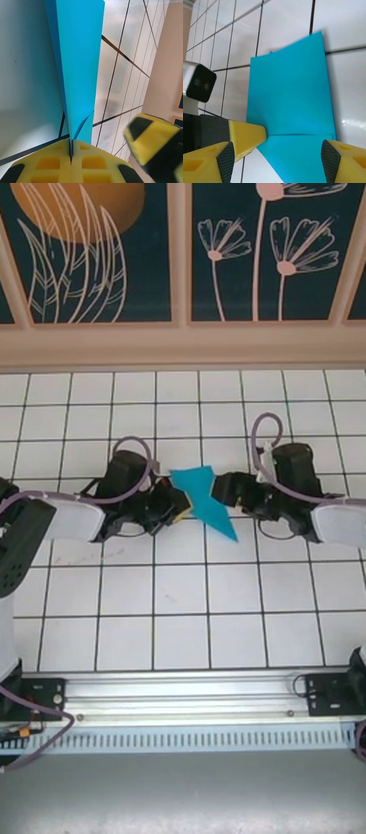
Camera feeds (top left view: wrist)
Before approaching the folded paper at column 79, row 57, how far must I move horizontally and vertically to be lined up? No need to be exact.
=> Right by 1 cm / up by 4 cm
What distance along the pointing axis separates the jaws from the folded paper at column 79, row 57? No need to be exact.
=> 5 cm
